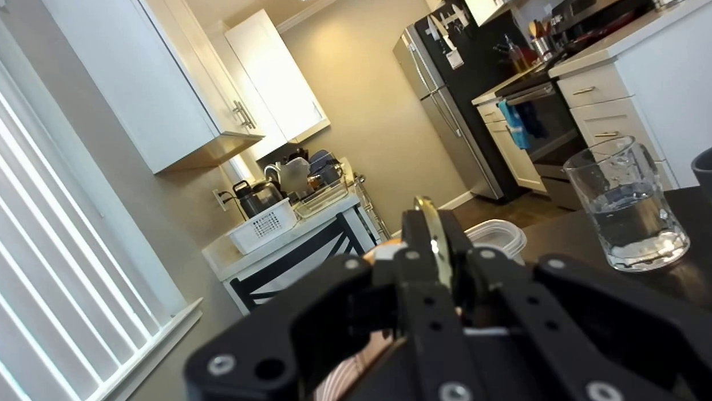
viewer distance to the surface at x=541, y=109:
2.681 meters
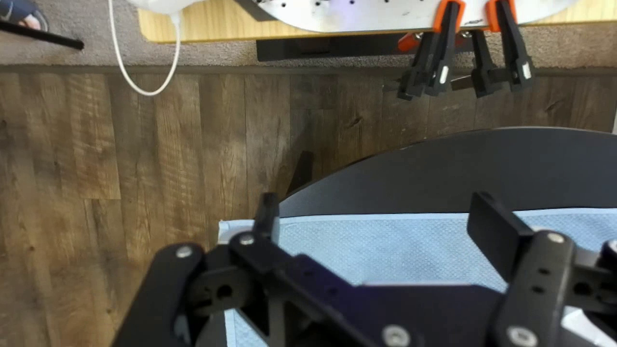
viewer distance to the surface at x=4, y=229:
1.500 meters
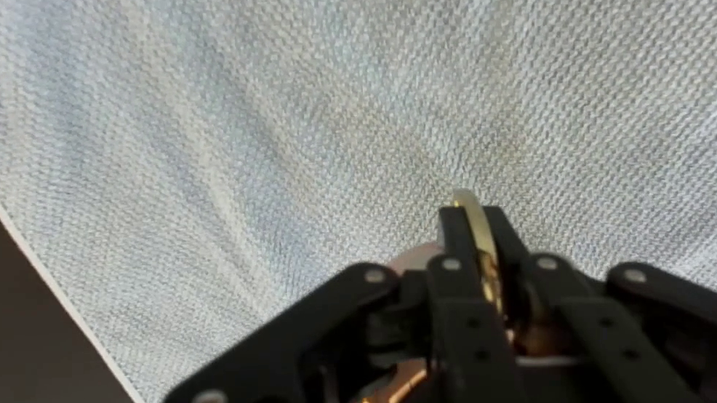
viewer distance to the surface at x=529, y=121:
0.253 meters
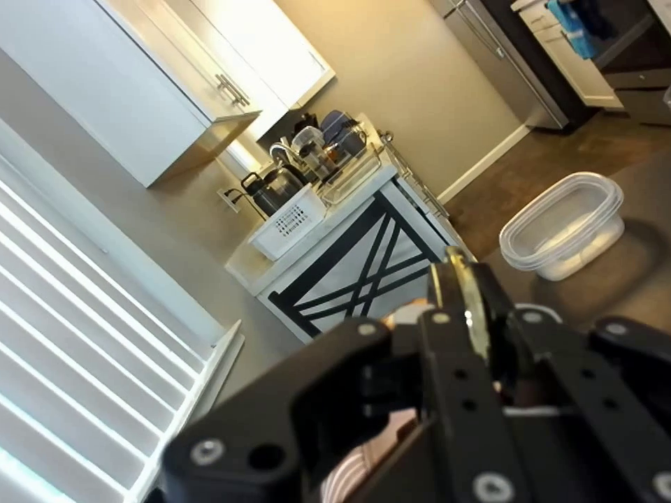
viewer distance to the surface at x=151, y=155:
1.757 meters
